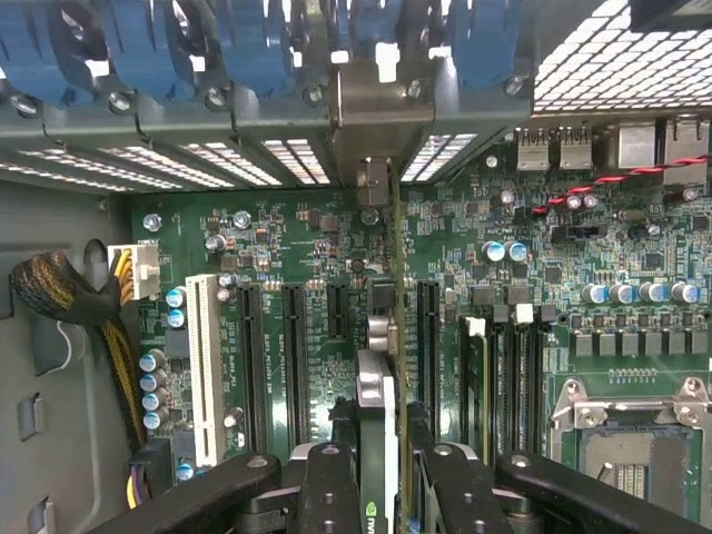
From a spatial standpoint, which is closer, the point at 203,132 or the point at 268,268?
the point at 203,132

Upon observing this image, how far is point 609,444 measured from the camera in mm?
202

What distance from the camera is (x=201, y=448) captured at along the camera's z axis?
0.20 m

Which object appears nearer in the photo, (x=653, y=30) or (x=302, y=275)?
(x=653, y=30)

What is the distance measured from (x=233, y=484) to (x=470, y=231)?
0.487ft

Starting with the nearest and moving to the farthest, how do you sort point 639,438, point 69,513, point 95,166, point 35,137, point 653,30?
point 653,30 → point 35,137 → point 95,166 → point 69,513 → point 639,438

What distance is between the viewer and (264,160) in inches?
5.14

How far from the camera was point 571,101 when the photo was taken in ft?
0.49

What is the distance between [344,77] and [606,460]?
20.9 cm

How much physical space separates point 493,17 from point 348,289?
0.463 ft

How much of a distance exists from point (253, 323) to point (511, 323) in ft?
0.38

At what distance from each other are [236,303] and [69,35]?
13.4 centimetres

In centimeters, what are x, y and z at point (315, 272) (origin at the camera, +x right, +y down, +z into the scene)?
(-1.8, 0.0, 20.1)

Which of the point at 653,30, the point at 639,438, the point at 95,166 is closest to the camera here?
the point at 653,30

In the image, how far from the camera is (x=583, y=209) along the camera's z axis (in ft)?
0.63

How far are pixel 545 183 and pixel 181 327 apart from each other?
0.584ft

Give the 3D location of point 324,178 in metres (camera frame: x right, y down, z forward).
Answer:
(-0.012, -0.037, 0.173)

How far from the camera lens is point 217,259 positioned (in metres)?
0.20

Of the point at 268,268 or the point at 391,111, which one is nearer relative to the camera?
the point at 391,111

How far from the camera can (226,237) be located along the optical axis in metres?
0.20

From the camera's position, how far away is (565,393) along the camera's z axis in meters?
0.20

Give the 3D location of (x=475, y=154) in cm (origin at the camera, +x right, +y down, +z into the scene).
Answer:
(3.7, -3.6, 13.4)

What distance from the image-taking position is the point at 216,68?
8.7 cm
